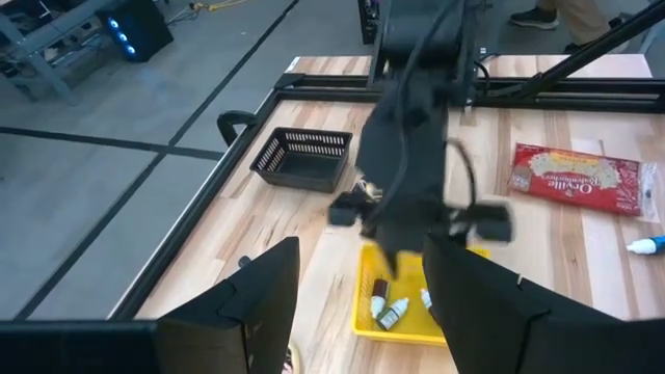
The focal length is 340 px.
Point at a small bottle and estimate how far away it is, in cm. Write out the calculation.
Position in the image: (391, 315)
Edge pixels: (379, 326), (407, 298)
Span in the image = sqrt((407 - 379)^2 + (326 - 298)^2) = 40 px
Actual span: about 5.1 cm
Depth = focal length * actual span / span in the image = 340 * 5.1 / 40 = 43.3 cm
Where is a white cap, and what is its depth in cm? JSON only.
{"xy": [642, 245], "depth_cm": 41.6}
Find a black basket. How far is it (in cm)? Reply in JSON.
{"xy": [303, 155], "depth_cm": 64.9}
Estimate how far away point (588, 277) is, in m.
0.407
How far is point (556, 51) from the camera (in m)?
2.053
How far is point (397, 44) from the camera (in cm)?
26.6
